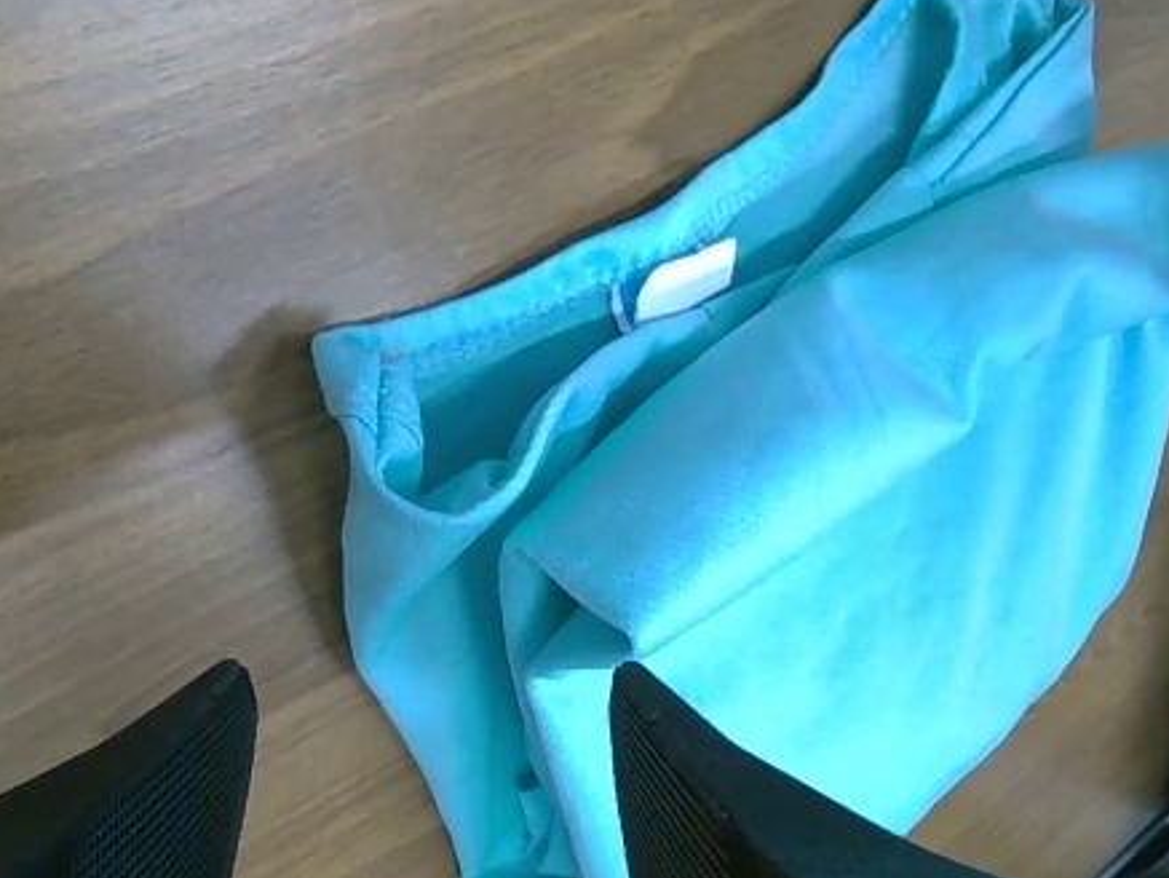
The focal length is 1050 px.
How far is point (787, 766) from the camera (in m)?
0.25
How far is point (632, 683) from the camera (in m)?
0.13
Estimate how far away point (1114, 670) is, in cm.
47.5
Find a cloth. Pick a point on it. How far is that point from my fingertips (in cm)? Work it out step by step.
Where the fingertips would meet: at (424, 680), depth ≈ 14.9 cm
Cloth: at (846, 493), depth ≈ 20.1 cm
Forward = object depth − fingertip depth = 20.1 − 14.9 = 5.2 cm
Right of the fingertips ≈ 7.9 cm
Down from the fingertips ≈ -2.9 cm
Straight-line distance = √(forward² + right² + down²) = √(5.2² + 7.9² + (-2.9)²) = 9.9 cm
